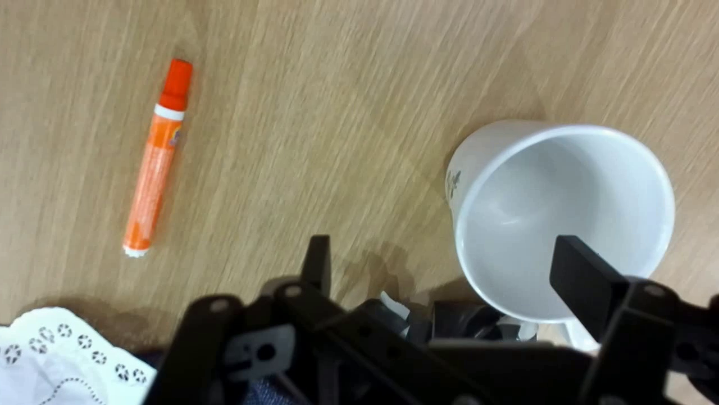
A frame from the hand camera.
Query: what depth is the marker at pixel x=150, y=169 at
[cm] A rough figure will do. Say it as you would aloud.
Result: Twenty-five centimetres.
Query: If you measured the marker at pixel x=150, y=169 with a tape, what would you get along its longest side? [cm] A rough figure will do. Say it as you would aloud.
Result: Thirteen centimetres.
